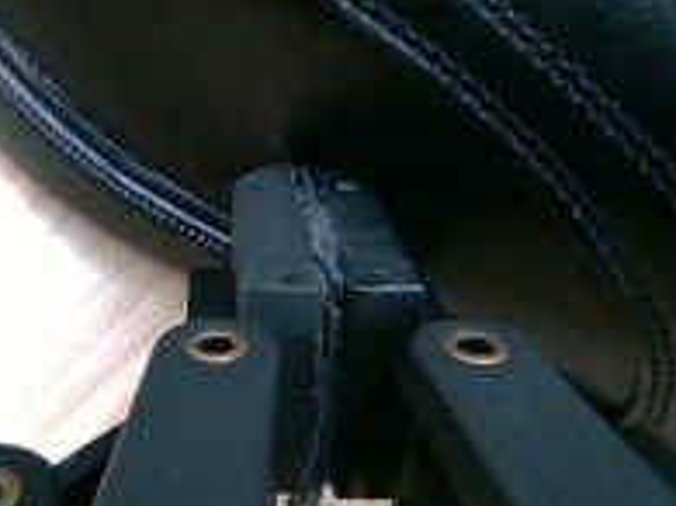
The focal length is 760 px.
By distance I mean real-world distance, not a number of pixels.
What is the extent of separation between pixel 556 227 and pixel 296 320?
2.9 cm

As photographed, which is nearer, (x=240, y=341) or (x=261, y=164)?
(x=240, y=341)

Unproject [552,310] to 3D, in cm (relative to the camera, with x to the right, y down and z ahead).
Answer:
(2.4, 0.6, 9.1)

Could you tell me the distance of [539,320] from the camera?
0.093m

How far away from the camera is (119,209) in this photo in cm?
11.3

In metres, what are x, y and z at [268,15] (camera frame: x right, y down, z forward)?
(-0.009, -0.029, 0.090)

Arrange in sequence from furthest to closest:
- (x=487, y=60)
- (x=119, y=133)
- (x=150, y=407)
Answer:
(x=119, y=133)
(x=487, y=60)
(x=150, y=407)

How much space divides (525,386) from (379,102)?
3.3cm

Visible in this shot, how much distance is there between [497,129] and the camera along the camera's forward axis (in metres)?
0.080

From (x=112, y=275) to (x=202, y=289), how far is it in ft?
0.115

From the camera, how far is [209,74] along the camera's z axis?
0.092 metres

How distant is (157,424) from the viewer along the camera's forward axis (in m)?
0.062

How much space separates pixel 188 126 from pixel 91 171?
24mm

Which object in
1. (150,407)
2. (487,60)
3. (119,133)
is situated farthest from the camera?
(119,133)

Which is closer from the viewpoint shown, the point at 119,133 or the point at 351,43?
the point at 351,43

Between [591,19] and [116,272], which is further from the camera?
[116,272]

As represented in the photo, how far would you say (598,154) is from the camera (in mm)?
86

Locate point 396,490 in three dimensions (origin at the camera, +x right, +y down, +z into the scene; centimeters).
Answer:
(0.6, 2.6, 8.6)

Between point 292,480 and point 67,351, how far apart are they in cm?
4.6

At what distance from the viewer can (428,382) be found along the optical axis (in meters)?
0.071

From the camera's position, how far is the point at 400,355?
83 mm

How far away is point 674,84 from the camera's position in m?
0.081
